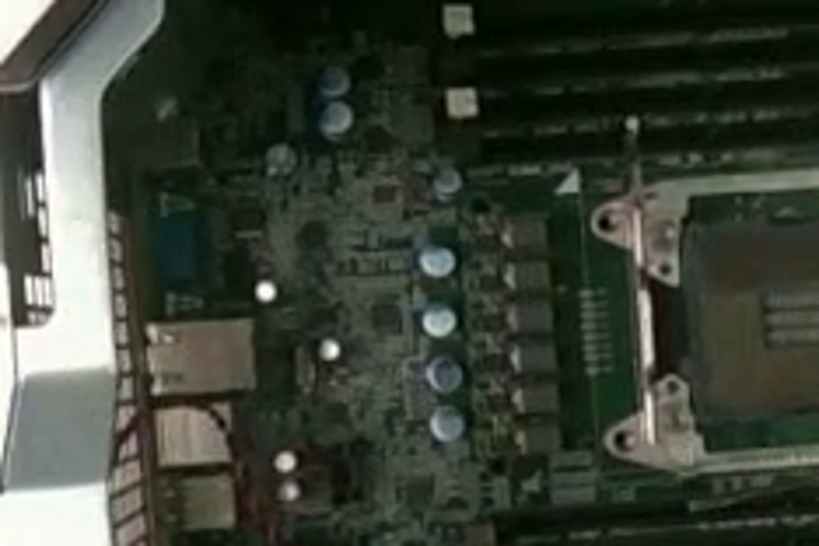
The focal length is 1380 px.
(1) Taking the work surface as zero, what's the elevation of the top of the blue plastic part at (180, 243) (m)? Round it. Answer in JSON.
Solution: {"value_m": 0.03}
